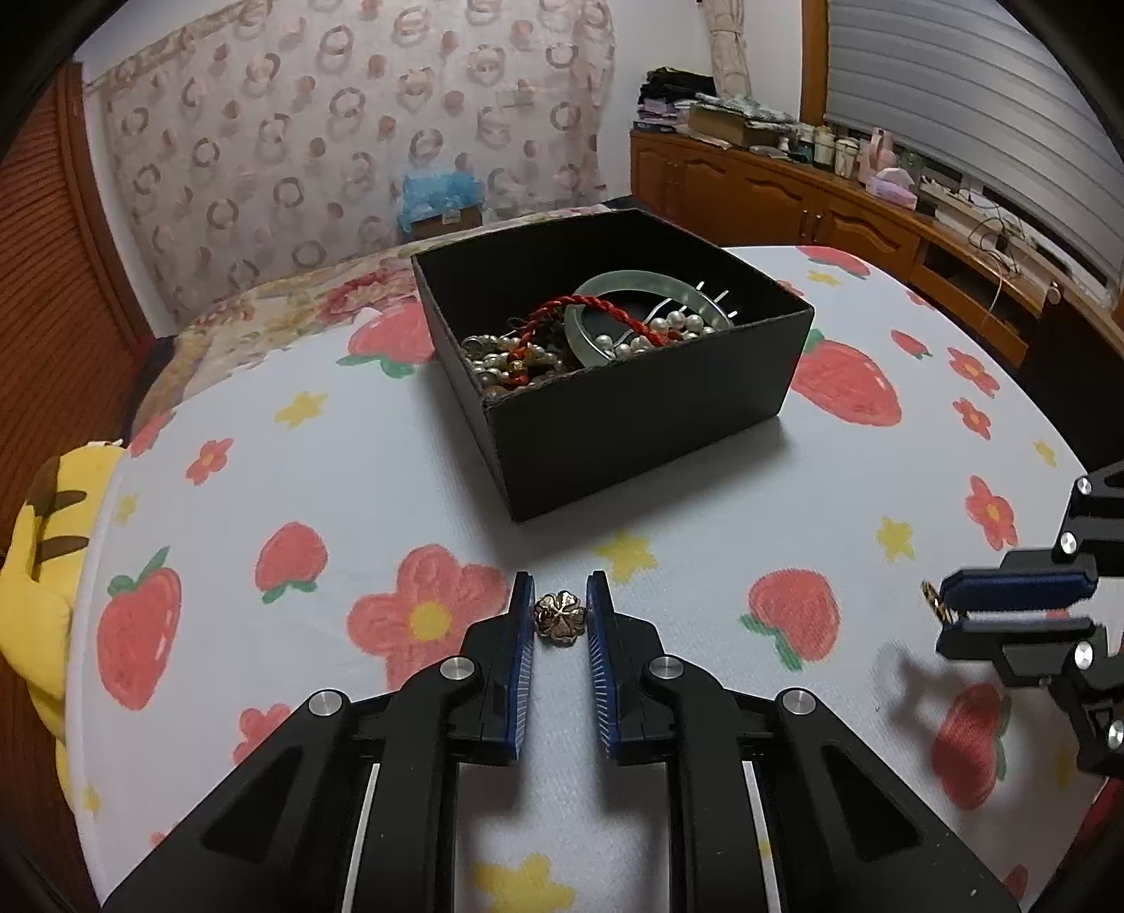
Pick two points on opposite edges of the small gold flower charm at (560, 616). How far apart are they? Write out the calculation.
Real size ~ 1.7 cm
Opposite edges: (560, 590), (560, 645)
Size in pixels = 645 - 590 = 55 px
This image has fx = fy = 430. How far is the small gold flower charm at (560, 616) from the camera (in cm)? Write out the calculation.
Depth = focal length * real size / size in pixels = 430 * 1.7 / 55 = 13.3 cm
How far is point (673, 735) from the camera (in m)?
0.065
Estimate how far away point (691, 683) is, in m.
0.073
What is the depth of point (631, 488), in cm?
15.8
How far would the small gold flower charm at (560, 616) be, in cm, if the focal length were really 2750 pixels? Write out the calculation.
Depth = focal length * real size / size in pixels = 2750 * 1.7 / 55 = 85.0 cm
